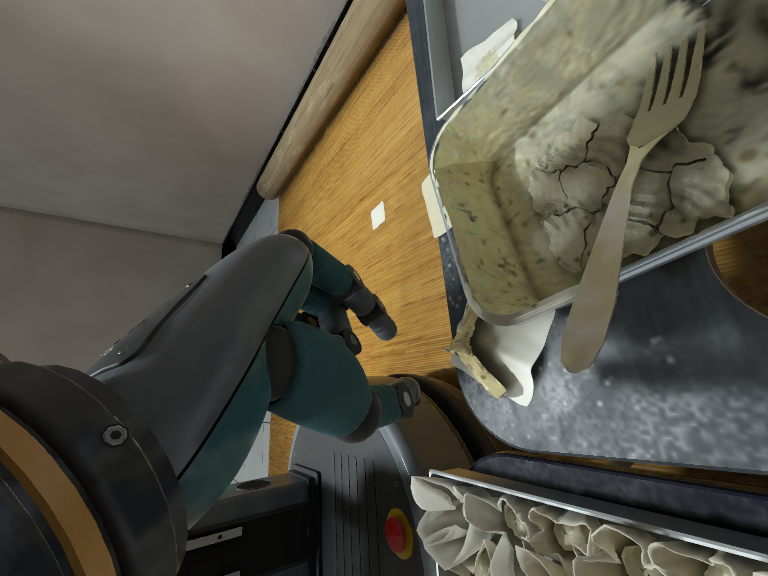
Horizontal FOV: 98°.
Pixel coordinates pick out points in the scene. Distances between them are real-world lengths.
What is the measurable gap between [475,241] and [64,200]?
8.295 ft

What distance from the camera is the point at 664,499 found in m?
0.16

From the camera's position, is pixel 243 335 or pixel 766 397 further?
pixel 766 397

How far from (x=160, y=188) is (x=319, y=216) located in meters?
1.18

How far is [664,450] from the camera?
0.17 metres

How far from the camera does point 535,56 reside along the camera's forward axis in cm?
20.3

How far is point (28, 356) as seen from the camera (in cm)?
179.4

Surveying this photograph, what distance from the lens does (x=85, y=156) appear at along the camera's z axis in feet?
5.16

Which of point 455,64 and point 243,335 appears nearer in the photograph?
point 243,335

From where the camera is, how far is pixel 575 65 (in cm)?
20.7

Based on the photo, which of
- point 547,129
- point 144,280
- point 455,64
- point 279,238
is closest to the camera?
point 279,238

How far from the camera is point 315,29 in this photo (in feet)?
3.60

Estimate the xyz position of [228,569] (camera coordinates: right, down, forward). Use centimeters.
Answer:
(-20.7, 37.5, 44.8)

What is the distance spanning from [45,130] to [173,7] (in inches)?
35.67

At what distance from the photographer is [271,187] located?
1.61m

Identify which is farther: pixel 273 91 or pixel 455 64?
pixel 273 91

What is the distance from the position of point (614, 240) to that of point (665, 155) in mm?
68

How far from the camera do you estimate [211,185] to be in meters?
1.85

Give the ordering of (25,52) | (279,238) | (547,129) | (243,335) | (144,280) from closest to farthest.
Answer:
(243,335) → (279,238) → (547,129) → (25,52) → (144,280)

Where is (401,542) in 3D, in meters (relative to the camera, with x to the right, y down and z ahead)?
(0.019, 0.270, 0.356)

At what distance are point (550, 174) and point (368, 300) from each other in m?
0.15

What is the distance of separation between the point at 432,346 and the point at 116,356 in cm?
63.3

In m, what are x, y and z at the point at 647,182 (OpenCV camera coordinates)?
(0.138, -0.055, 0.177)
